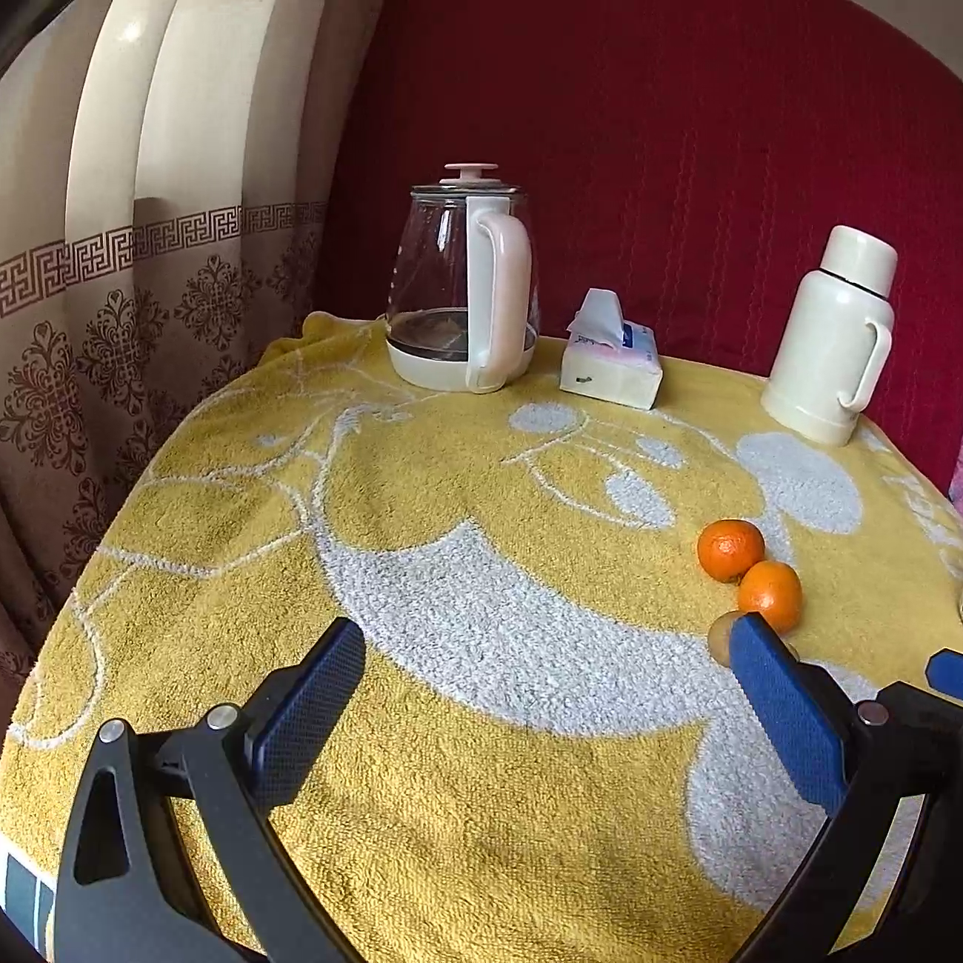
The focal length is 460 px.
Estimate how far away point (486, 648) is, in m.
0.197
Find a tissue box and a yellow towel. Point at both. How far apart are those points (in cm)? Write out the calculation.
Tissue box: at (627, 375), depth ≈ 41.0 cm
Yellow towel: at (541, 773), depth ≈ 15.1 cm
Difference across the image ≈ 22.8 cm
Depth difference = 41.0 − 15.1 = 25.9 cm
Straight-line distance = √(difference across the image² + depth difference²) = √(22.8² + 25.9²) = 34.5 cm
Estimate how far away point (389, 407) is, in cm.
34.8
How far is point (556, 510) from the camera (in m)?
0.286
